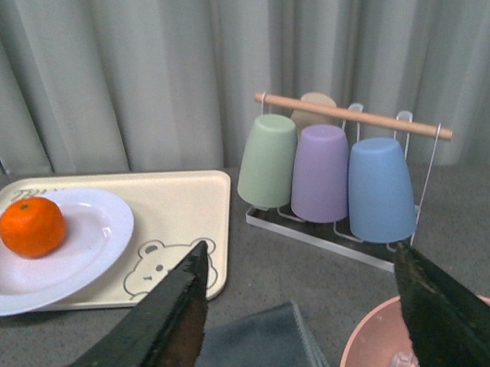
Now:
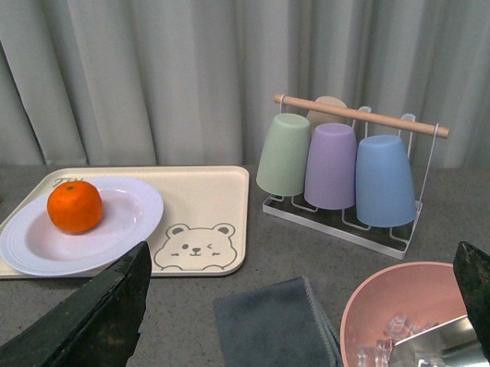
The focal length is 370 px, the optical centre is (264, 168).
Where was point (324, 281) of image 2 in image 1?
[315, 305]
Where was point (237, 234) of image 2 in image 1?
[217, 251]
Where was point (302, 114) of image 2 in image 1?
[287, 114]
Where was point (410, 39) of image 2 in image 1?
[404, 26]
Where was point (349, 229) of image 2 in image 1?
[341, 241]
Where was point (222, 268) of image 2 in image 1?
hidden
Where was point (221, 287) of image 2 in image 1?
hidden
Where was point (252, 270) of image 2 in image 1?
[235, 293]
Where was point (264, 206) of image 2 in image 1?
[248, 216]
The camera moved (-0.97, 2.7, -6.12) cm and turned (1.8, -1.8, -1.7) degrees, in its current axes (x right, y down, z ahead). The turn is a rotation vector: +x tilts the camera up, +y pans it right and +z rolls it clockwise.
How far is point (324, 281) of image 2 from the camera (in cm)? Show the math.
In image 1: (315, 305)
Lens distortion: small
With the camera's turn undone = (315, 305) rotated by (-1.8, 1.8, 1.7) degrees = (323, 321)
Disparity in y = 321 - 281 = 40 px
Pixels from centre = 321 - 168 = 153 px
Depth = (focal length * move down - pixels from centre * move ahead) / disparity = (370 * 2.7 - 153 * (-6.12)) / 40 = (999 - (-936.36)) / 40 = 1935.36 / 40 = 48.4 cm
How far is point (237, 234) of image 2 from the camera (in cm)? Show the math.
In image 1: (217, 251)
Lens distortion: small
With the camera's turn undone = (217, 251) rotated by (-1.8, 1.8, 1.7) degrees = (226, 262)
Disparity in y = 262 - 234 = 28 px
Pixels from centre = 262 - 168 = 94 px
Depth = (focal length * move down - pixels from centre * move ahead) / disparity = (370 * 2.7 - 94 * (-6.12)) / 28 = (999 - (-575.28)) / 28 = 1574.28 / 28 = 56.2 cm
